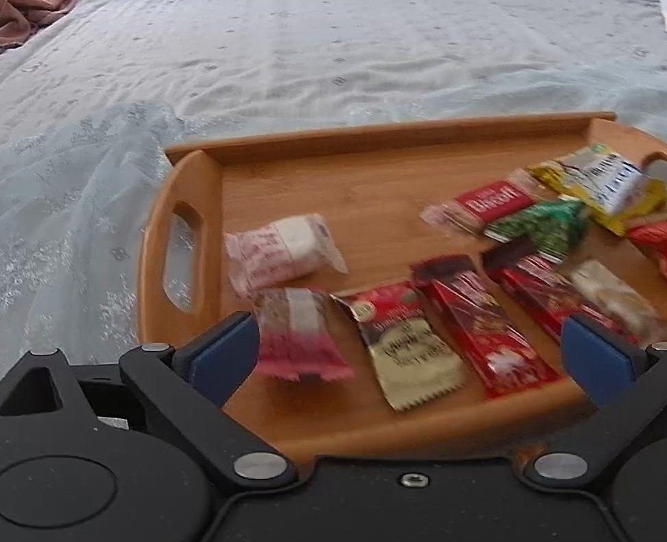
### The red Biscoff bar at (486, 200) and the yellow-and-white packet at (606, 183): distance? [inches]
3.5

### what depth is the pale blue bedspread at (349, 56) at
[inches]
22.0

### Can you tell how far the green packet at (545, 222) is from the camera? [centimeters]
27.0

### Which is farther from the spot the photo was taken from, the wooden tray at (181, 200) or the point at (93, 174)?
point at (93, 174)

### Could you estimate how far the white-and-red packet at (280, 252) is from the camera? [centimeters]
26.5

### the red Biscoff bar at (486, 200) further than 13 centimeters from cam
yes

